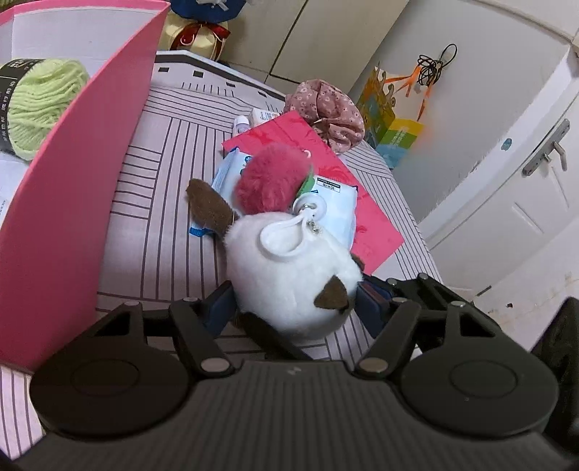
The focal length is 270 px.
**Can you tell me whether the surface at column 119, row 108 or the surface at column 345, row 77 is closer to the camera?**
surface at column 119, row 108

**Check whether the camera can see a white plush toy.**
Yes.

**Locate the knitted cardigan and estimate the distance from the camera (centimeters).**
Can't see any knitted cardigan.

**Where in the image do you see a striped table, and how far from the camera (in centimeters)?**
column 163, row 203, 19.3 cm

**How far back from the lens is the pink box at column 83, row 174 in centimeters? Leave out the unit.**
8.6

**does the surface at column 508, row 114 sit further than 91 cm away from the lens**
No.

